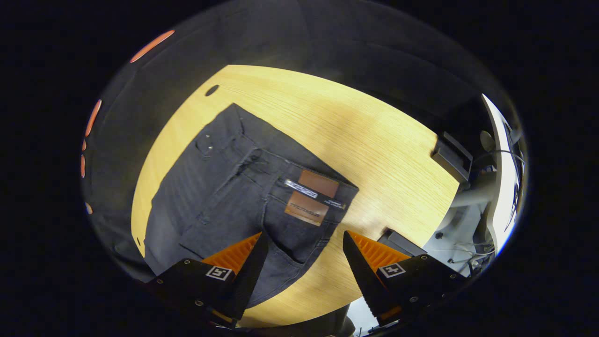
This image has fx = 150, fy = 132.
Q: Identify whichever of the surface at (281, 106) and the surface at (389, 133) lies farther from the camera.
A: surface at (281, 106)
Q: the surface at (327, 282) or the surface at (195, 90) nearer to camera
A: surface at (327, 282)
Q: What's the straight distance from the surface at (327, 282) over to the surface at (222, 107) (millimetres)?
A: 438
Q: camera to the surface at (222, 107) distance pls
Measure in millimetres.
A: 288
